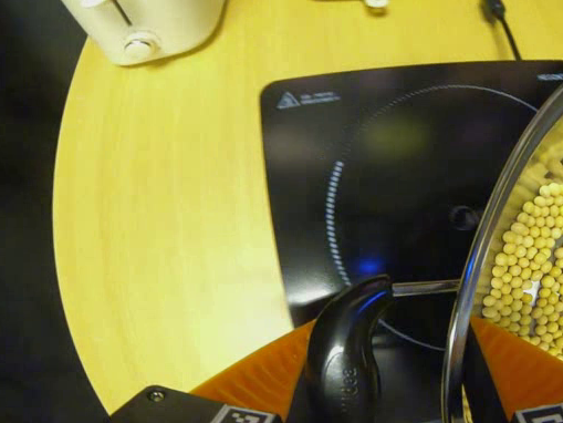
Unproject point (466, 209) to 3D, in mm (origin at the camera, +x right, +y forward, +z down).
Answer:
(106, 185, 0)

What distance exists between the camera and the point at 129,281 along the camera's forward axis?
217 mm

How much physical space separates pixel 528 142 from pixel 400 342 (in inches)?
5.67

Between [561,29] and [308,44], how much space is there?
255 millimetres

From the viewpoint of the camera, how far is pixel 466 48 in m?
0.223

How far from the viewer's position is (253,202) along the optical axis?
0.212m

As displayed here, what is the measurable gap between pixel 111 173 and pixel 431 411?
0.270 m

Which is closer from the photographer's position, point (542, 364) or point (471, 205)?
point (542, 364)

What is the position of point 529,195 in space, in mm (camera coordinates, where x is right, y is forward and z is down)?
(121, 143, -7)

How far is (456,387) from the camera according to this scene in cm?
9.5

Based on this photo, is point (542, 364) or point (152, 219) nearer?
point (542, 364)

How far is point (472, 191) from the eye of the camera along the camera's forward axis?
0.611 ft

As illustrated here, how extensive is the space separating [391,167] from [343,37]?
0.420 ft

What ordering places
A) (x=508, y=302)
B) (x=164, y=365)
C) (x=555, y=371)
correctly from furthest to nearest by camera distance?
(x=164, y=365)
(x=508, y=302)
(x=555, y=371)

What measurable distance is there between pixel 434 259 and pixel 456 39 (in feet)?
0.660

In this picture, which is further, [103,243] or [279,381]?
[103,243]

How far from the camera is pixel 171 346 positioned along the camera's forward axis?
206 millimetres

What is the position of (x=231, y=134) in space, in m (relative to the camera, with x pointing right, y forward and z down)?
(-0.034, 0.223, -0.055)

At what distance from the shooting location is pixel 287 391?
0.093 m

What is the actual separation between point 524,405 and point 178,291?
0.629 feet

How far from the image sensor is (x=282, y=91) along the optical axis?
22.2cm

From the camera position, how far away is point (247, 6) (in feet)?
0.842

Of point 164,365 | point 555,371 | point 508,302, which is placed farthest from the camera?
point 164,365
